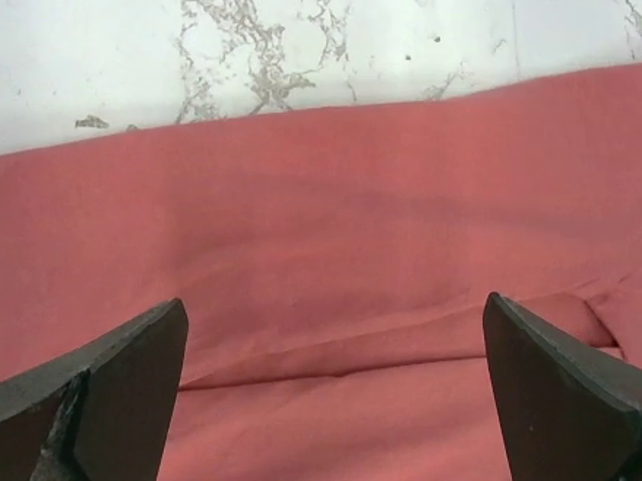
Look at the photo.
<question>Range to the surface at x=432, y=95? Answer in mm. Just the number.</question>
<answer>328</answer>
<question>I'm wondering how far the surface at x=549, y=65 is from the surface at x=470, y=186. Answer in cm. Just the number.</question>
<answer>10.3</answer>
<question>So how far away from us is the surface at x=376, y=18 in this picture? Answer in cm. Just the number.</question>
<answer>32.5</answer>
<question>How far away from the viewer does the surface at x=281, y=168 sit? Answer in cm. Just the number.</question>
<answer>30.0</answer>
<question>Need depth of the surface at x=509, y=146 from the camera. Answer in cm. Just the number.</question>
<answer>32.5</answer>
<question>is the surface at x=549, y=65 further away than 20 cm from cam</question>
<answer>yes</answer>
